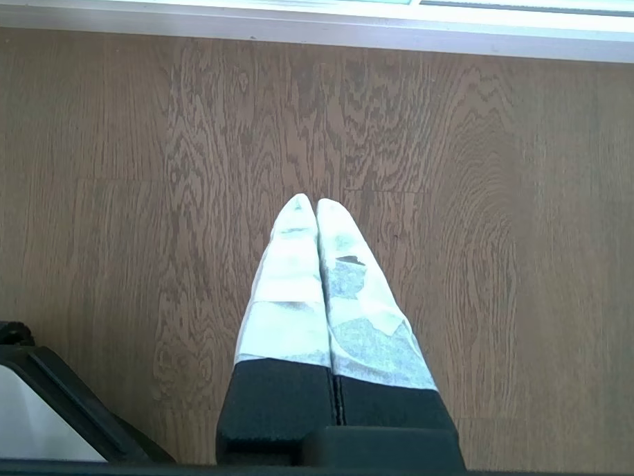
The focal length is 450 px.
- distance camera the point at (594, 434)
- 0.693 metres or so.
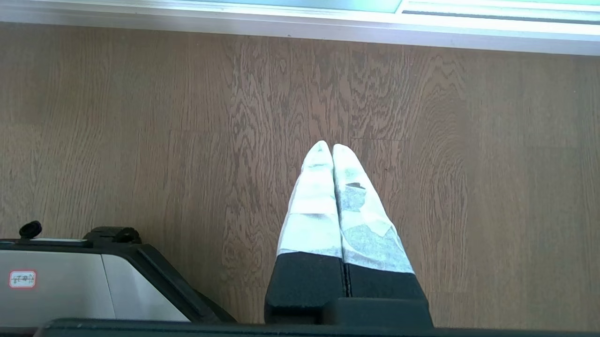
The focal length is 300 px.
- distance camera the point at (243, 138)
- 0.654 metres or so.
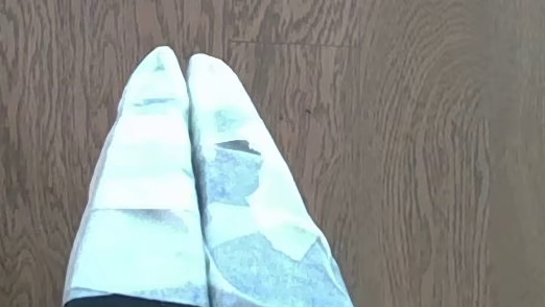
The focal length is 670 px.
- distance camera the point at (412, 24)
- 0.704 metres or so.
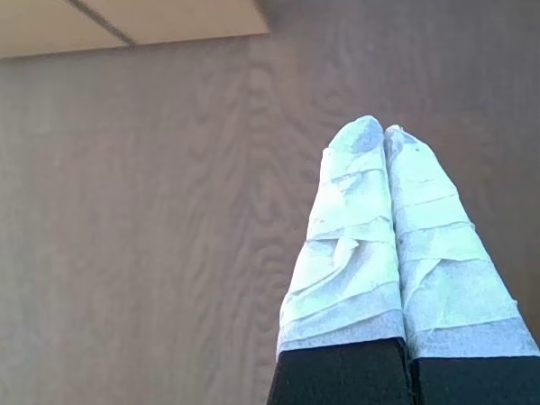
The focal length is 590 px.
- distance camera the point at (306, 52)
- 0.670 metres or so.
